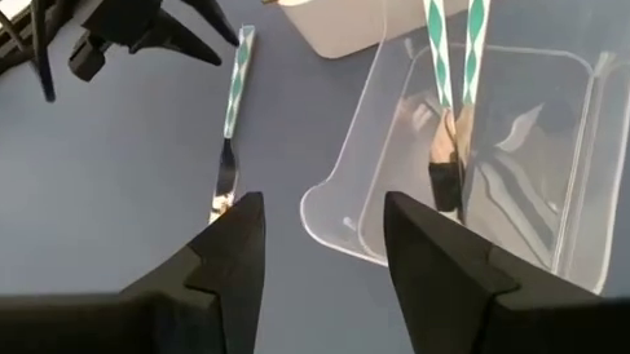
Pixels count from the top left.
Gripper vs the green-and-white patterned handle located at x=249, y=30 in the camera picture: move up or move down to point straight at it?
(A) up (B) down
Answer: A
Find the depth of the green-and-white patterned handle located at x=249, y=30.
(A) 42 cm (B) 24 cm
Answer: A
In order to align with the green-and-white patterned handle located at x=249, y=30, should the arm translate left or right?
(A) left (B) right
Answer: A
